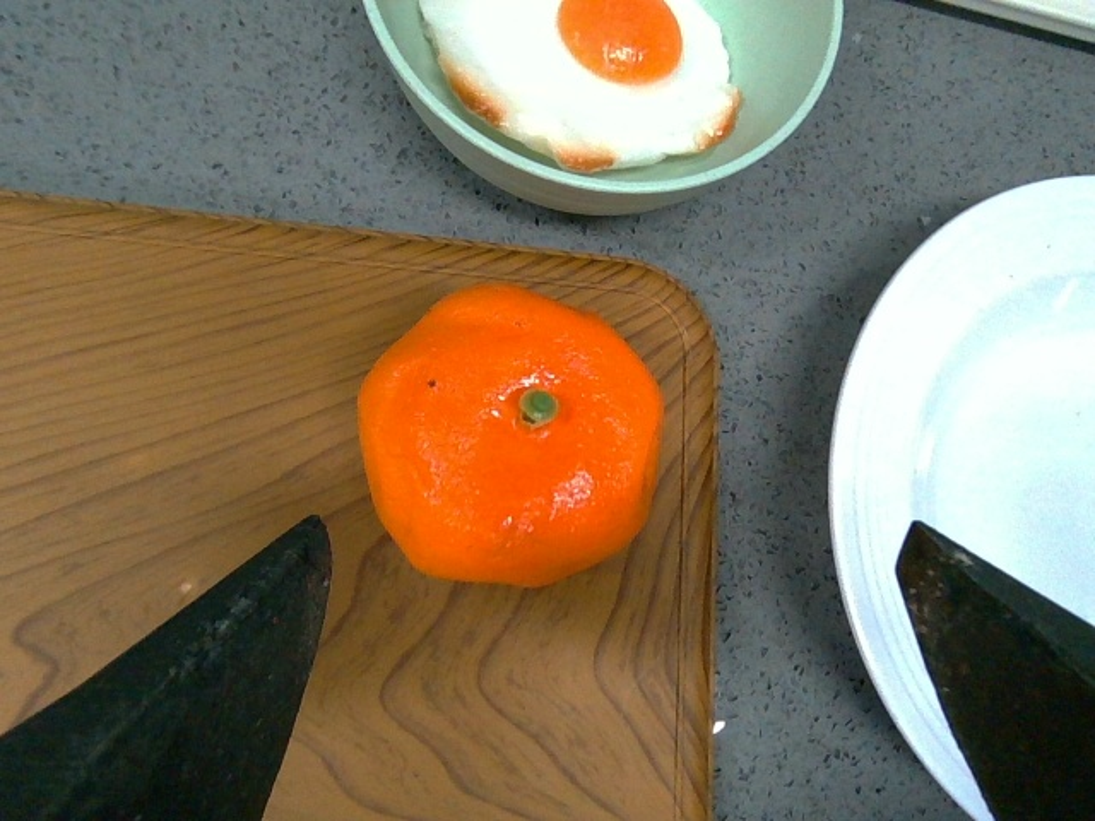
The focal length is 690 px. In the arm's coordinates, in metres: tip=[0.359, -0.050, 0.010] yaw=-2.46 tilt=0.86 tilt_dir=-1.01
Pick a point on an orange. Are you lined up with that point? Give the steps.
Orange: pixel (510, 437)
Spot straight below the gripper: (558, 578)
Gap right in the picture ≈ -0.012 m
Gap up in the picture ≈ 0.026 m
Picture right, in the arm's axes = (cos(yaw), sin(yaw)) = (cos(-2.46), sin(-2.46)) = (-0.777, -0.630)
Picture up, in the arm's axes = (-sin(yaw), cos(yaw)) = (0.630, -0.777)
Move = gap right × picture right + gap up × picture up = -0.012 × (-0.777, -0.630) + 0.026 × (0.630, -0.777) = (0.026, -0.013) m
Target = tip + move = (0.359, -0.050) + (0.026, -0.013) = (0.385, -0.063) m
Distance to move = √(0.026² + (-0.013)²) = 0.029 m
Lined up (within 0.02 m)? 0.029 ≥ 0.02, so no
